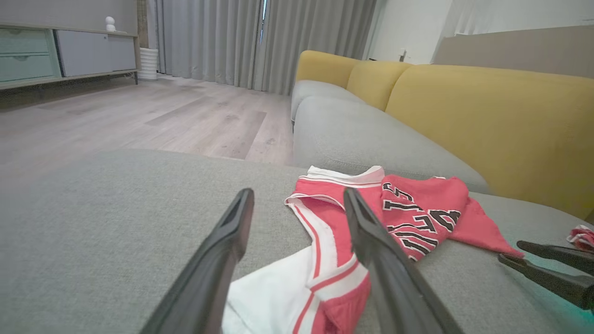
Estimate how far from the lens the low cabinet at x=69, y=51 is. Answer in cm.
Depth: 153.1 centimetres.
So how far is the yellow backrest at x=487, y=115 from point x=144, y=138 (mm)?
approx 1612 millimetres
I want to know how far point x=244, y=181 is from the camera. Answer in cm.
That's 33.2 centimetres.
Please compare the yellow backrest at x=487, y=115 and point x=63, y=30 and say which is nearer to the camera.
That would be the yellow backrest at x=487, y=115.
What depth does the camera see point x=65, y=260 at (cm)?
17.8 centimetres from the camera.
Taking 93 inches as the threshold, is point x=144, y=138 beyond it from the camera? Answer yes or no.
no
